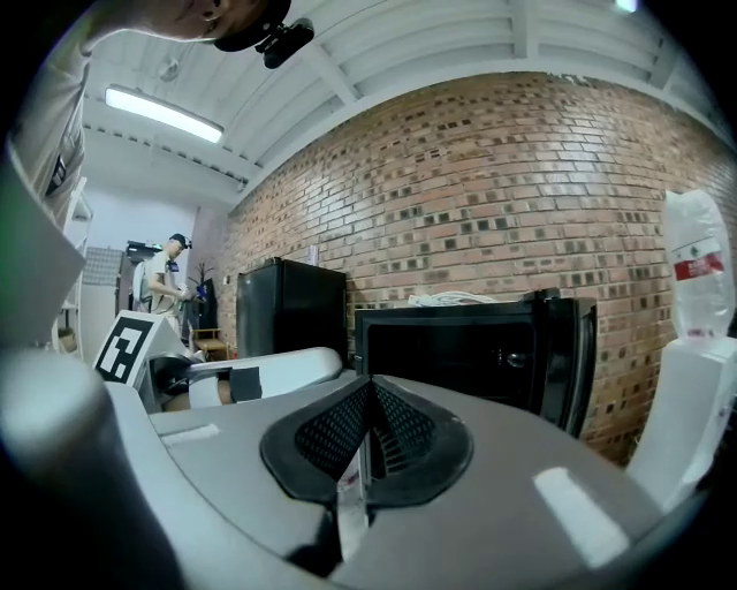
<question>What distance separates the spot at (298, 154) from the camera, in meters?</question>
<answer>1.308 meters</answer>
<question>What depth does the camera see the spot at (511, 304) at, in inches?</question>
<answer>9.1 inches</answer>
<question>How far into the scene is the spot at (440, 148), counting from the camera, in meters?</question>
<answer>0.683 meters</answer>
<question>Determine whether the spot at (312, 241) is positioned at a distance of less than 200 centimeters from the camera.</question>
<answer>Yes</answer>
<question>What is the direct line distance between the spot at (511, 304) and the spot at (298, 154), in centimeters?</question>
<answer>189.5 centimeters</answer>
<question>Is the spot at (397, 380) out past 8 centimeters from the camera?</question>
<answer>Yes</answer>
